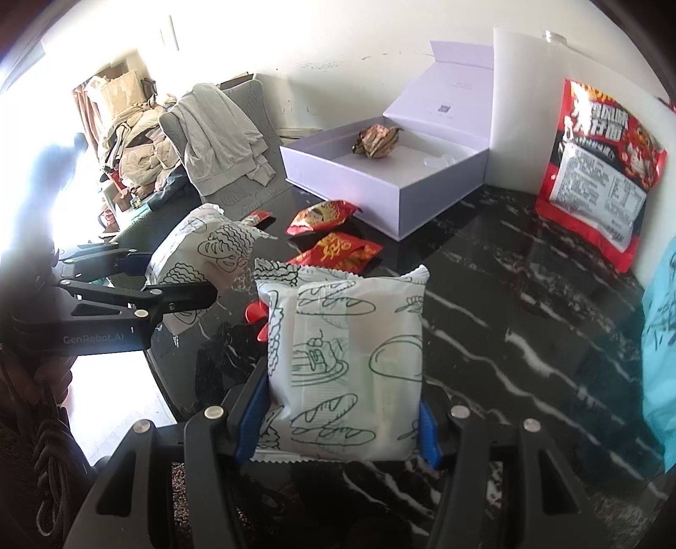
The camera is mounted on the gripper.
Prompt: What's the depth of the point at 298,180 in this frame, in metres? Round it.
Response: 0.34 metres

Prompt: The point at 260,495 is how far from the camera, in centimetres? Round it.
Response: 12 centimetres

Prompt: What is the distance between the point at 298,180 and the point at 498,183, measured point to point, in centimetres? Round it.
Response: 29 centimetres

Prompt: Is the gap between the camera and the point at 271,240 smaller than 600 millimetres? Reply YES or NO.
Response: YES

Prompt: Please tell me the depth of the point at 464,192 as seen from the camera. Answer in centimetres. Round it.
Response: 28 centimetres

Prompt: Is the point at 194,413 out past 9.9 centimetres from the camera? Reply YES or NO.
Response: YES

